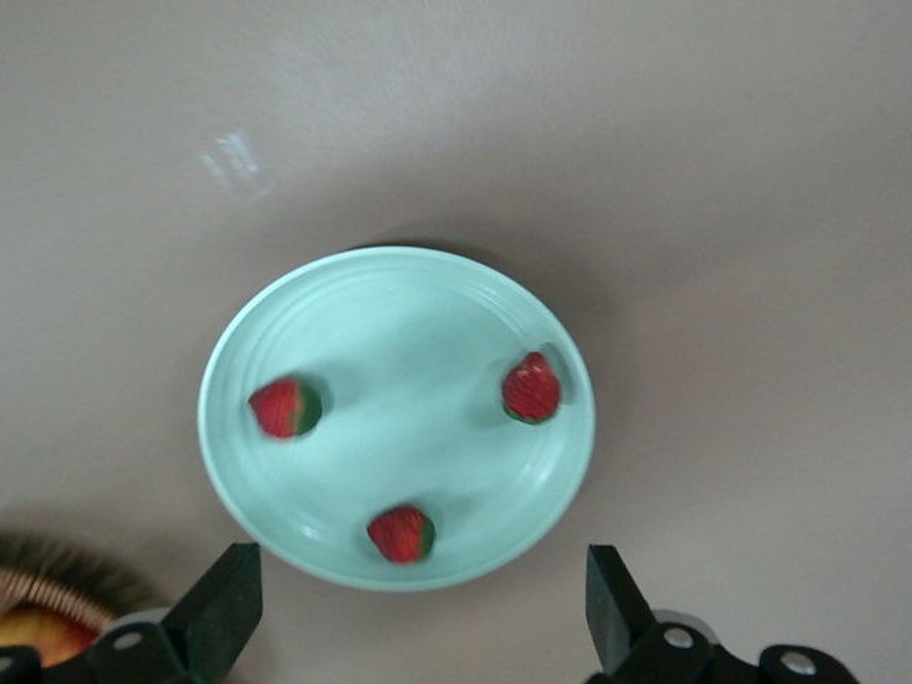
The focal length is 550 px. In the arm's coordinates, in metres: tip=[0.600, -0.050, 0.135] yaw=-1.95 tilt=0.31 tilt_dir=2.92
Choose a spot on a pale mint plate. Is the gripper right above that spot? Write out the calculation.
Pale mint plate: pixel (406, 319)
Where the gripper would land: (427, 366)
Error right in the picture ≈ -0.009 m
Error up in the picture ≈ 0.025 m
Picture right, in the arm's axes = (cos(yaw), sin(yaw)) = (cos(-1.95), sin(-1.95)) = (-0.370, -0.929)
Picture up, in the arm's axes = (-sin(yaw), cos(yaw)) = (0.929, -0.370)
Move = error right * picture right + error up * picture up = -0.009 * (-0.370, -0.929) + 0.025 * (0.929, -0.370) = (0.027, -0.001) m
New position = tip + move = (0.600, -0.050) + (0.027, -0.001) = (0.627, -0.051) m
Length of the move = sqrt(0.027^2 + (-0.001)^2) = 0.027 m
Lined up (within 0.02 m)? 0.027 >= 0.02, so no
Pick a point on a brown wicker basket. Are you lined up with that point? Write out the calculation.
Brown wicker basket: pixel (50, 586)
Where the gripper would land: (427, 366)
Error right in the picture ≈ -0.205 m
Error up in the picture ≈ -0.107 m
Picture right, in the arm's axes = (cos(yaw), sin(yaw)) = (cos(-1.95), sin(-1.95)) = (-0.370, -0.929)
Picture up, in the arm's axes = (-sin(yaw), cos(yaw)) = (0.929, -0.370)
Move = error right * picture right + error up * picture up = -0.205 * (-0.370, -0.929) + (-0.107) * (0.929, -0.370) = (-0.024, 0.230) m
New position = tip + move = (0.600, -0.050) + (-0.024, 0.230) = (0.576, 0.180) m
Length of the move = sqrt((-0.024)^2 + 0.230^2) = 0.231 m
Lined up (within 0.02 m)? 0.231 >= 0.02, so no
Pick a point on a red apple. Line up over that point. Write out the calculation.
Red apple: pixel (36, 630)
Where the gripper would land: (427, 366)
Error right in the picture ≈ -0.218 m
Error up in the picture ≈ -0.133 m
Picture right, in the arm's axes = (cos(yaw), sin(yaw)) = (cos(-1.95), sin(-1.95)) = (-0.370, -0.929)
Picture up, in the arm's axes = (-sin(yaw), cos(yaw)) = (0.929, -0.370)
Move = error right * picture right + error up * picture up = -0.218 * (-0.370, -0.929) + (-0.133) * (0.929, -0.370) = (-0.043, 0.252) m
New position = tip + move = (0.600, -0.050) + (-0.043, 0.252) = (0.557, 0.202) m
Length of the move = sqrt((-0.043)^2 + 0.252^2) = 0.256 m
Lined up before the move (within 0.02 m)? 0.256 >= 0.02, so no
